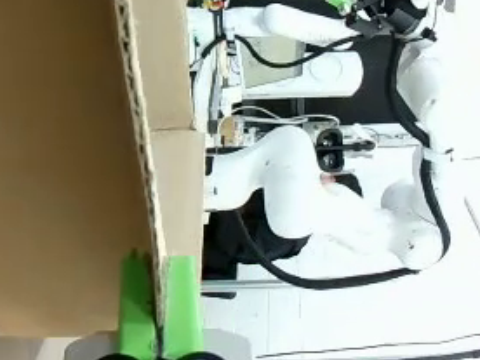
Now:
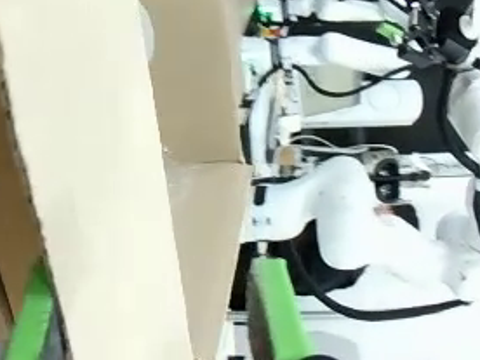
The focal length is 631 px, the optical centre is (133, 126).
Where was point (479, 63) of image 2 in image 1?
[428, 33]
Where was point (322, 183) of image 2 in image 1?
[267, 153]
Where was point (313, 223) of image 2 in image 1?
[260, 192]
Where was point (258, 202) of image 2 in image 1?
[206, 171]
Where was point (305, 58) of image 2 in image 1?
[248, 29]
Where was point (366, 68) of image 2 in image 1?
[309, 39]
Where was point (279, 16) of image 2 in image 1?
out of view
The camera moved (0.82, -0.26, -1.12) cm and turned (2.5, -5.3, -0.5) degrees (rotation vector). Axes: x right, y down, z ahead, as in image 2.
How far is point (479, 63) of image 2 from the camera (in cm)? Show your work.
Match in image 1: (428, 33)
Lens distortion: too large to triangulate
Depth ≈ 94.4 cm
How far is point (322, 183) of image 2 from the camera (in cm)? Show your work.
Match in image 1: (267, 153)
Lens distortion: too large to triangulate
Depth ≈ 123.5 cm
